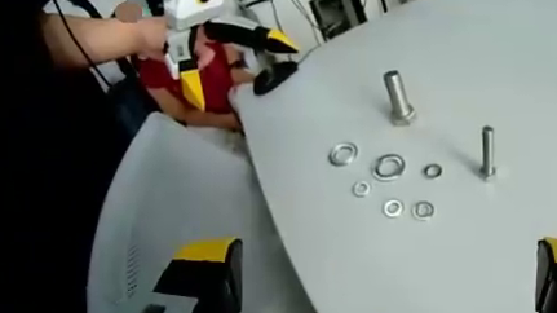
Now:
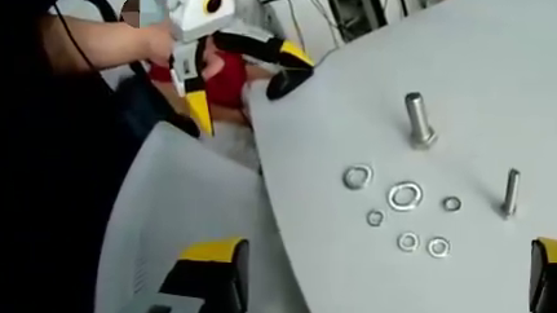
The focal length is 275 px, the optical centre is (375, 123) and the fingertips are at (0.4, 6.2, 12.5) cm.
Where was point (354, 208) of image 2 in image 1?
[341, 182]
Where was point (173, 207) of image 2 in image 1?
[166, 194]
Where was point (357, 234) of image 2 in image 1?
[344, 206]
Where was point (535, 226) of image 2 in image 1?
[515, 186]
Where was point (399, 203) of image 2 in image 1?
[382, 174]
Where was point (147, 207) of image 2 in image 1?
[139, 198]
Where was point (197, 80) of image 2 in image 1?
[190, 62]
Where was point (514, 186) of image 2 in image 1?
[490, 144]
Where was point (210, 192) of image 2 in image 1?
[202, 179]
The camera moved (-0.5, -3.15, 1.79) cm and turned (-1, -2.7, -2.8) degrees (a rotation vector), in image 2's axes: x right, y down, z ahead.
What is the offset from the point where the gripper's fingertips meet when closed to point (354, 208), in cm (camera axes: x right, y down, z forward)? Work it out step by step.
Match in image 1: (341, 182)
Lens distortion: small
Corrected for the turn = (341, 182) rotated by (1, 2.7, 2.8) degrees = (351, 175)
Shift in y = 175 - 208 = -33 px
Pixels from centre = 175 - 123 = 52 px
Depth = (focal length × move down - pixels from centre × move ahead) / shift = (275 × (-3.15) - 52 × 1.79) / (-33) = (-866.25 - 93.08) / (-33) = -959.33 / (-33) = 29.1 cm
Right of the camera ≈ -2.3 cm
Down from the camera ≈ 9.3 cm
Offset = (right, down, depth) - fingertips = (-2.3, 9.3, 29.1) - (0.4, 6.2, 12.5) = (-2.7, 3.1, 16.6) cm
Between the fingers? no
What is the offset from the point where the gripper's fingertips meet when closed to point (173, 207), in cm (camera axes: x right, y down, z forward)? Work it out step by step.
Match in image 1: (166, 194)
Lens distortion: too large to triangulate
Depth by eye ≈ 23.8 cm
Right of the camera ≈ -22.8 cm
Down from the camera ≈ 9.5 cm
Offset = (right, down, depth) - fingertips = (-22.8, 9.5, 23.8) - (0.4, 6.2, 12.5) = (-23.2, 3.3, 11.3) cm
Between the fingers? no
